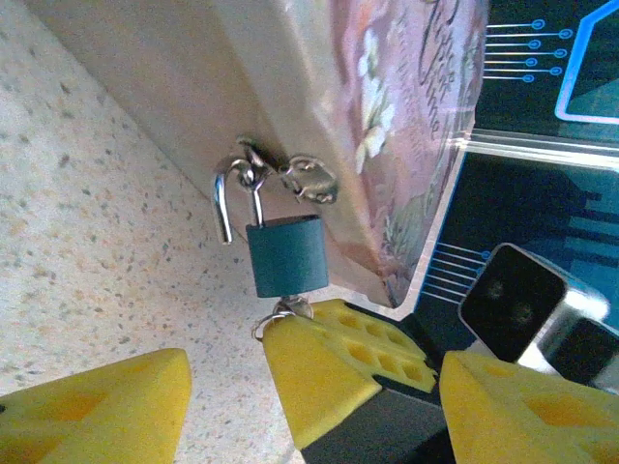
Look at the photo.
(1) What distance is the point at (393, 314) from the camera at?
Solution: 0.567 meters.
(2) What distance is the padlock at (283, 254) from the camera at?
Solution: 0.119 meters.
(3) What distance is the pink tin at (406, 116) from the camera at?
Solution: 0.139 meters.
